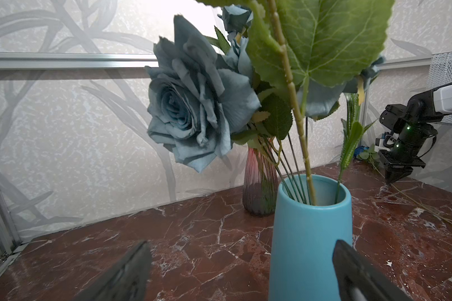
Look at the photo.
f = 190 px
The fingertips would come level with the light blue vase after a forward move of 5.5cm.
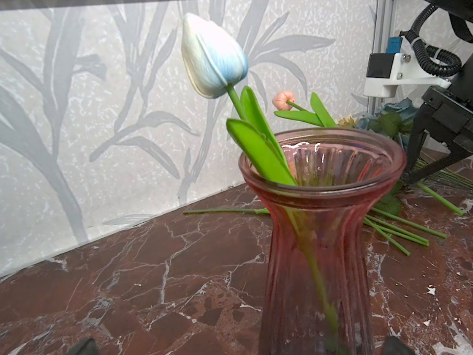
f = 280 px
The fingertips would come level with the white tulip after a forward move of 10.7cm.
